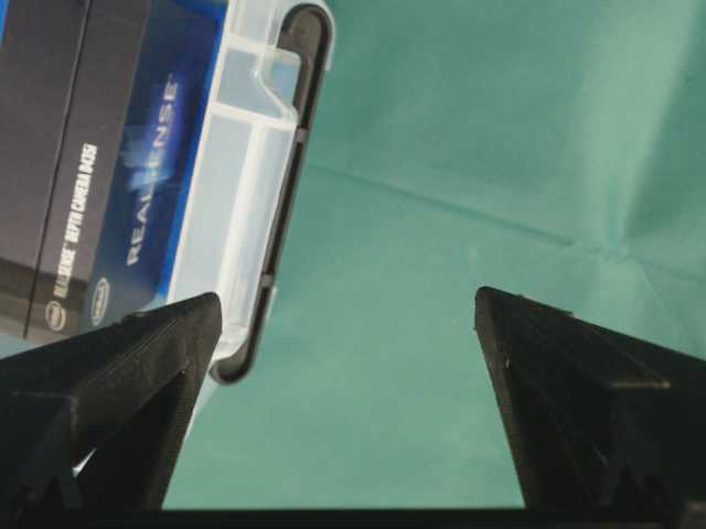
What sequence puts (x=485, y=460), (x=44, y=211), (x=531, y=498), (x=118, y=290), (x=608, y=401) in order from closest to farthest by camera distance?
(x=608, y=401) → (x=531, y=498) → (x=44, y=211) → (x=118, y=290) → (x=485, y=460)

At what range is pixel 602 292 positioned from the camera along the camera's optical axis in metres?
0.384

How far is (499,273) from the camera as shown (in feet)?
1.272

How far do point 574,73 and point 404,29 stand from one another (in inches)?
3.50

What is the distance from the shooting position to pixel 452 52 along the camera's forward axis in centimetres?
36.7

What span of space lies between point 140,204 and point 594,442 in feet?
0.800

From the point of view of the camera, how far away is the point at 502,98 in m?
0.369

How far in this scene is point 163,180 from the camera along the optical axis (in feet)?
1.068

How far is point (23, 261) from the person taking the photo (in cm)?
27.7

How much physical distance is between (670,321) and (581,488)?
0.976ft

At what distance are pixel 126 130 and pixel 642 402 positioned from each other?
225 mm

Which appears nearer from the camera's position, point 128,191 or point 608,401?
point 608,401

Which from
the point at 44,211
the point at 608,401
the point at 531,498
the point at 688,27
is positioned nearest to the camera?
the point at 608,401

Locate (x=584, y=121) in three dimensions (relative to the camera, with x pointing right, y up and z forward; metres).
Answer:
(0.120, 0.078, 0.367)

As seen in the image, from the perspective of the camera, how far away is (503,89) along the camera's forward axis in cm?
36.8

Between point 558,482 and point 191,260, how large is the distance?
144 mm

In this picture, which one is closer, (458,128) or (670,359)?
(670,359)

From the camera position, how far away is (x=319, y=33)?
27.4 cm

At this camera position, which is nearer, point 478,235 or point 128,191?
point 128,191

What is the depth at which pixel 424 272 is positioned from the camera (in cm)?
39.2

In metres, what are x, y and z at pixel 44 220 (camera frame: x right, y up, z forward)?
(-0.116, 0.020, 0.273)

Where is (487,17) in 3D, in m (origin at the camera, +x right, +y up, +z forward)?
(0.070, 0.130, 0.361)

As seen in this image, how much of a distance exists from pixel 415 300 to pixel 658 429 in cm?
31.2
